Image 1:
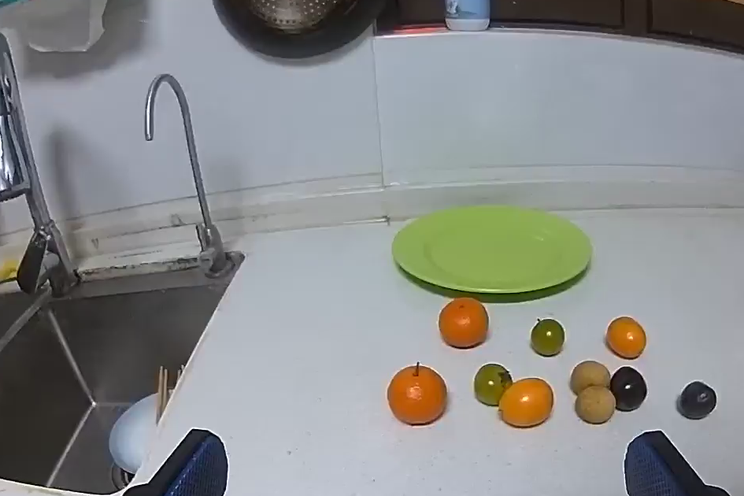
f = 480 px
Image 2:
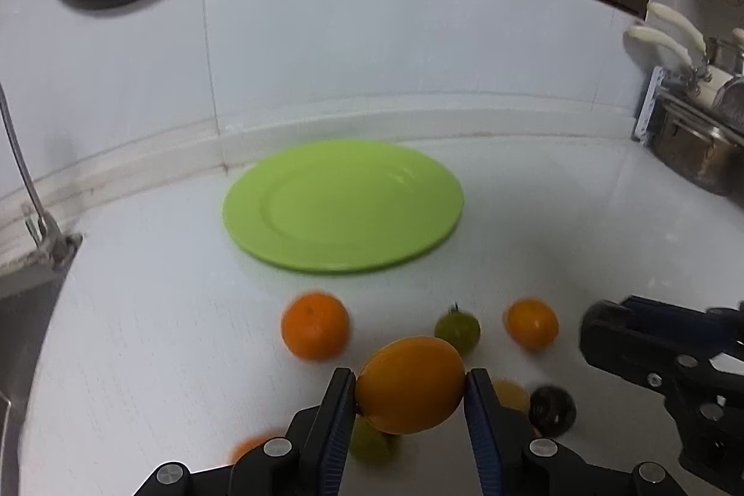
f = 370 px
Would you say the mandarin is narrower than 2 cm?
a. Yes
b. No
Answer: b
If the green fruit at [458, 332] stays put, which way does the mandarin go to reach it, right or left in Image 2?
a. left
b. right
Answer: b
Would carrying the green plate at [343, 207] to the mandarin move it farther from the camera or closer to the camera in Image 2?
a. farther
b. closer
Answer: b
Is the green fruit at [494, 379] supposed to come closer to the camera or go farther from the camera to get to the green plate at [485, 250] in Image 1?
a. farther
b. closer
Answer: a
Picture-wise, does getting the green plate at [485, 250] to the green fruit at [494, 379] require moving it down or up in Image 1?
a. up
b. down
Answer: b
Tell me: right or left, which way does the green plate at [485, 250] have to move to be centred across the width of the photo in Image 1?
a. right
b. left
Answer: b
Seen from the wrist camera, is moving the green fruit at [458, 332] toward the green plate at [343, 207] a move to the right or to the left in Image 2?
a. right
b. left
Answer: b
